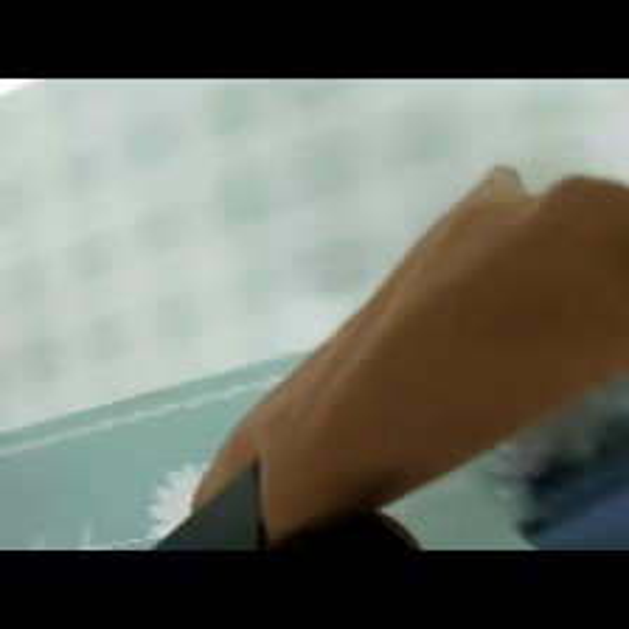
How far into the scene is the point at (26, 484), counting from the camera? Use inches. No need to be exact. From the lens, the point at (26, 484) is about 26 inches away.
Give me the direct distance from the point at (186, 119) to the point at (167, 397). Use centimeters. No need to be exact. The vector from the point at (186, 119) to the point at (167, 397) has a length of 25 centimeters.
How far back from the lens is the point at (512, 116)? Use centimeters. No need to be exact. Relative to the camera, the point at (512, 116) sits at a depth of 47 centimeters.
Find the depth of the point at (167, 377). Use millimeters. From where the picture was taken, the point at (167, 377) is about 594 millimeters away.
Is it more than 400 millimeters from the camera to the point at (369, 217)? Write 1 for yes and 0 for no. 1
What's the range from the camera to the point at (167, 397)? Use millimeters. From the lens, the point at (167, 397) is about 595 millimeters away.
